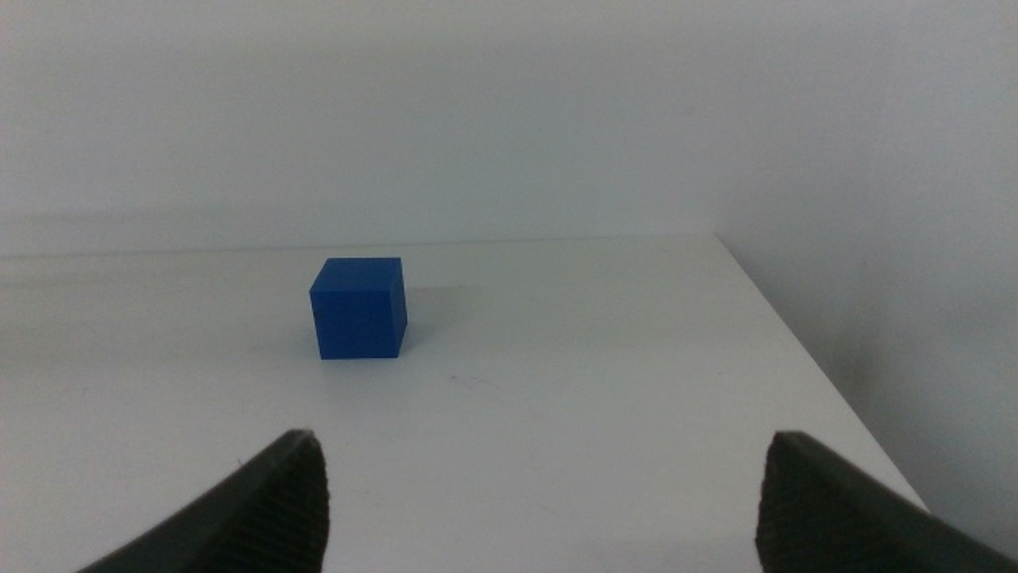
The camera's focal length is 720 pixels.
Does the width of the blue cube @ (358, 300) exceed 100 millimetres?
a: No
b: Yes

a: No

